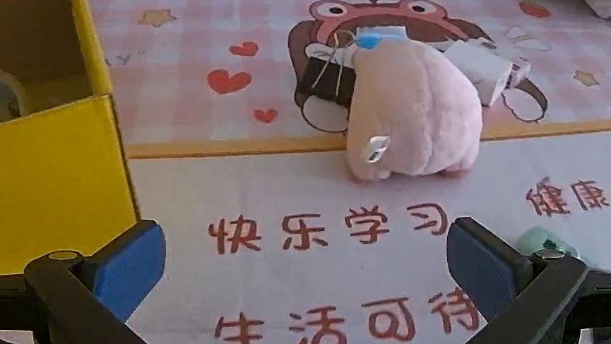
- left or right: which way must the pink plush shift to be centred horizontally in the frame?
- left
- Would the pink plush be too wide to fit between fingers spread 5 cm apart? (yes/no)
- yes
